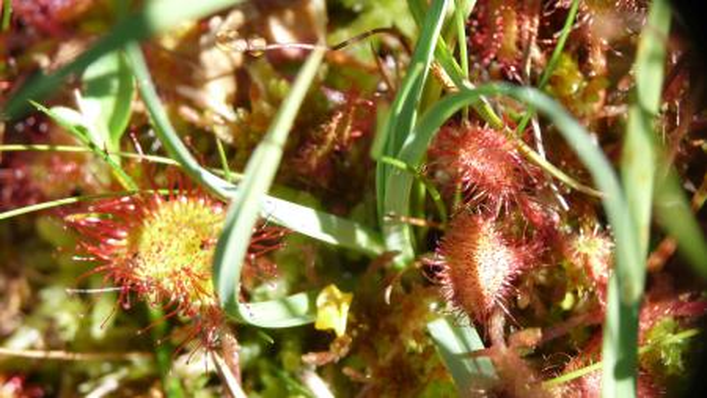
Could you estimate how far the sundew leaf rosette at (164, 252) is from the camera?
roughly 4.1 inches

